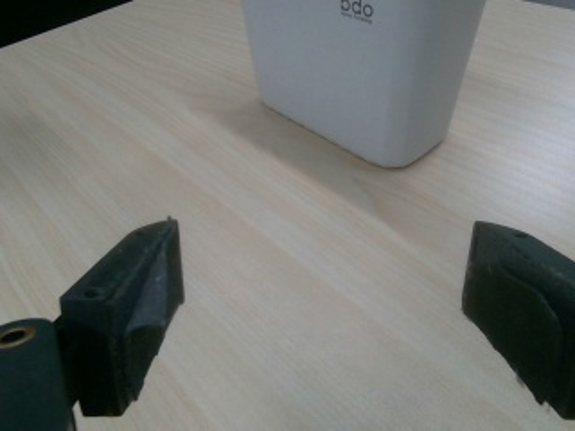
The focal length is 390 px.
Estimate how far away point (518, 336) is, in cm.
7.8
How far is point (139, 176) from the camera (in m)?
0.267
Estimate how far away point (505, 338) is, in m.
0.081
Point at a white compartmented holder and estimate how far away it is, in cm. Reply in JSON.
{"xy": [360, 60], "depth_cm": 20.5}
